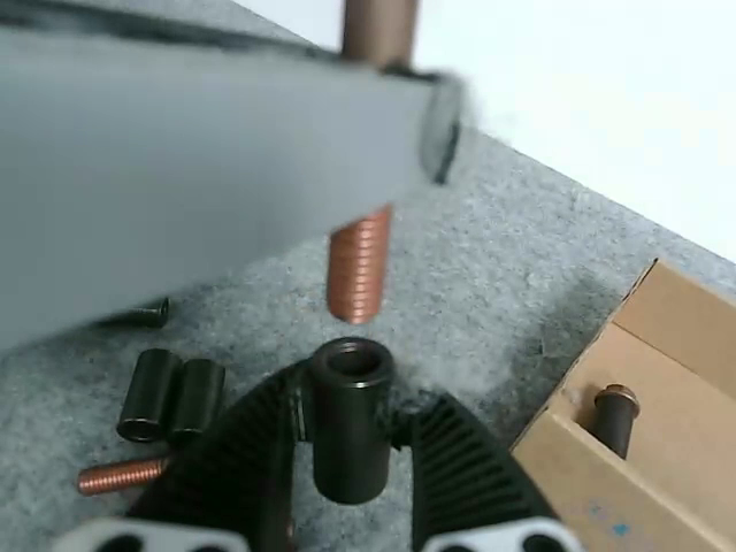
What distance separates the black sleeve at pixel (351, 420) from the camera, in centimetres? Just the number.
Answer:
10.8
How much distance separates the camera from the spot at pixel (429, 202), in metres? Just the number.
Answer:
0.375
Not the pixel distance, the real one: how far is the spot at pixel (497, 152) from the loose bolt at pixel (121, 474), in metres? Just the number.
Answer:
0.383
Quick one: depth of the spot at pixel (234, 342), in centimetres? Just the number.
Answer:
24.5
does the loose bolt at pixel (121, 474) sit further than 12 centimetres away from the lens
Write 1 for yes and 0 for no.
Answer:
1
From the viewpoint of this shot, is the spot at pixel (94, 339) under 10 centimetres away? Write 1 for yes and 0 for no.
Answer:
0
